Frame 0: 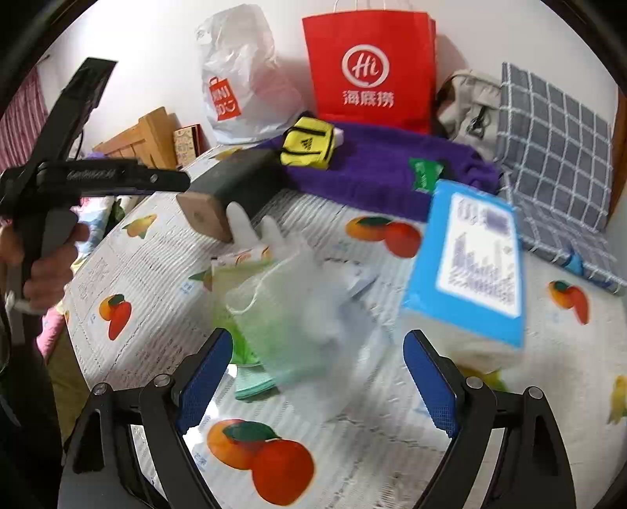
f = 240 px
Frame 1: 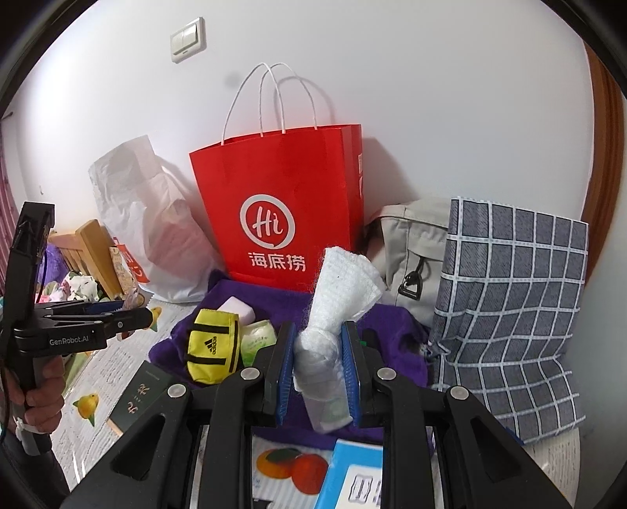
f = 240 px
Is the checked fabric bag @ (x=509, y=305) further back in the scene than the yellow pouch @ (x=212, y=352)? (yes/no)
no
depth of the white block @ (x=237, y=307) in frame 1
14.4 inches
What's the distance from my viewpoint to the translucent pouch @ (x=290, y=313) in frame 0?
5.9 inches
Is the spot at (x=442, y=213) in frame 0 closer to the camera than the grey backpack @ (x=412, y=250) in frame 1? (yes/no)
yes
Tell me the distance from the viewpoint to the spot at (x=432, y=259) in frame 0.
5.9 inches
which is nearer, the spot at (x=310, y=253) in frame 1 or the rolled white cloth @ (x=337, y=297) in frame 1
the rolled white cloth @ (x=337, y=297) in frame 1
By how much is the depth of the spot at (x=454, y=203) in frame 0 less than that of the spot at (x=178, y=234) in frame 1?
7.1 inches
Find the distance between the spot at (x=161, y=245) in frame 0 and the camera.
11.4 inches
